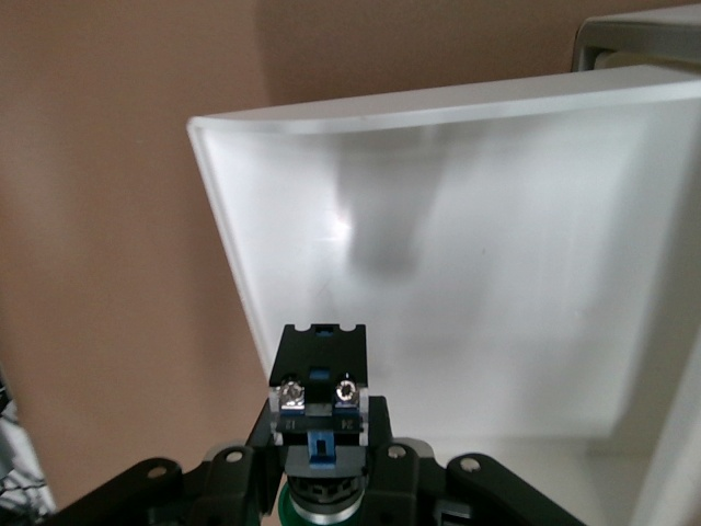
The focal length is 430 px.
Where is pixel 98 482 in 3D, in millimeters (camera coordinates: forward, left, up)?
(525, 319, -273)

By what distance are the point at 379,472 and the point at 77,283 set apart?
0.35m

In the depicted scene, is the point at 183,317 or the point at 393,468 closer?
the point at 393,468

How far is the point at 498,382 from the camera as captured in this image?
27.0cm

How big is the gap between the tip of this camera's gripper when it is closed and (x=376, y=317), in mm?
97

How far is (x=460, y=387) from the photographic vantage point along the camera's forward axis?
10.85 inches

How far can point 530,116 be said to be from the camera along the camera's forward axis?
18.6cm

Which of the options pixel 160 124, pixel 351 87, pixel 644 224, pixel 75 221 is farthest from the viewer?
pixel 75 221

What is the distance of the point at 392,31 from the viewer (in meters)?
0.24

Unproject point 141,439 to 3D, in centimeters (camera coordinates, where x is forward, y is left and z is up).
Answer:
(46.8, 23.6, -19.5)

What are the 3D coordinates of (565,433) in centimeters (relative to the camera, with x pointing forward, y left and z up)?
(28.7, -14.5, -11.5)

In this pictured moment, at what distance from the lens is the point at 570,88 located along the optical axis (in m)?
0.14

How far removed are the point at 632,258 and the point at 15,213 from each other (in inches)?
16.74

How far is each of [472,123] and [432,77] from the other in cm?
8.0

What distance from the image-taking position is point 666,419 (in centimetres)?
25.7

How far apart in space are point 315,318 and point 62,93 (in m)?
0.22

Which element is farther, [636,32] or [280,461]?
[636,32]

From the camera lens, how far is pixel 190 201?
310mm

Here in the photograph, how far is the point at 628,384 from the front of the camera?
256 millimetres

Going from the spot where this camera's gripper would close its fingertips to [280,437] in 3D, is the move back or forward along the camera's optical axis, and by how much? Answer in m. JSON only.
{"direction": "back", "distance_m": 0.038}

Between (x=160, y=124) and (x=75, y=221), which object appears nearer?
(x=160, y=124)

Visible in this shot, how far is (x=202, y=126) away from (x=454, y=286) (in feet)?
0.50

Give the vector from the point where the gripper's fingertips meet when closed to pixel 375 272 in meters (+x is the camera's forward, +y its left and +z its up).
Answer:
(0.072, -0.023, 0.056)

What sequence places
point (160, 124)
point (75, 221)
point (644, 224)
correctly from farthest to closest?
1. point (75, 221)
2. point (160, 124)
3. point (644, 224)

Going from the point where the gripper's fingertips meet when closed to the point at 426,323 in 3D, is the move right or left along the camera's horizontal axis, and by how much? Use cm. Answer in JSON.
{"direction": "right", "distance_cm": 5.4}

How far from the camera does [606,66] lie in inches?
8.51

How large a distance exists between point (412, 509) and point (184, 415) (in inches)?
16.28
